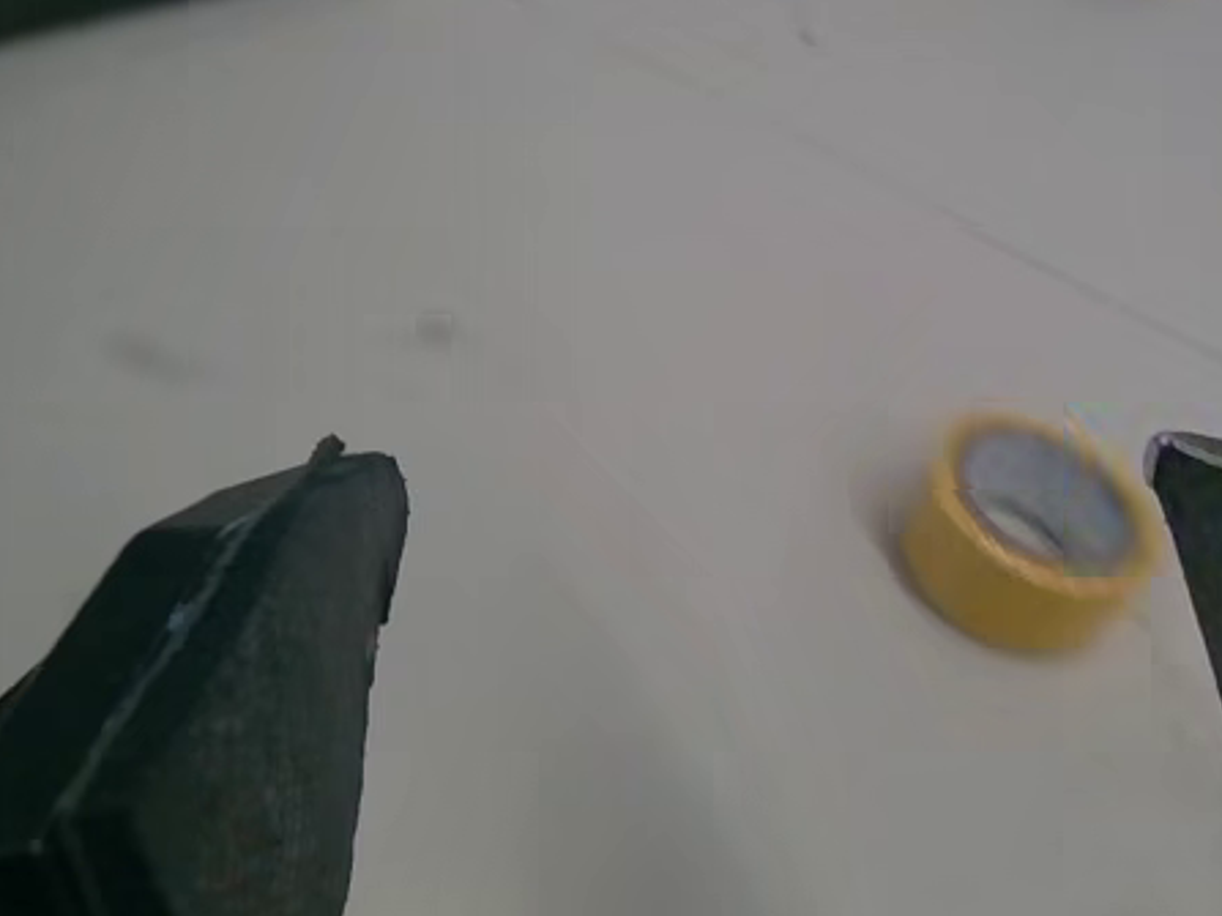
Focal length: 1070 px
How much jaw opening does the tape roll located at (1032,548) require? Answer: 40 millimeters
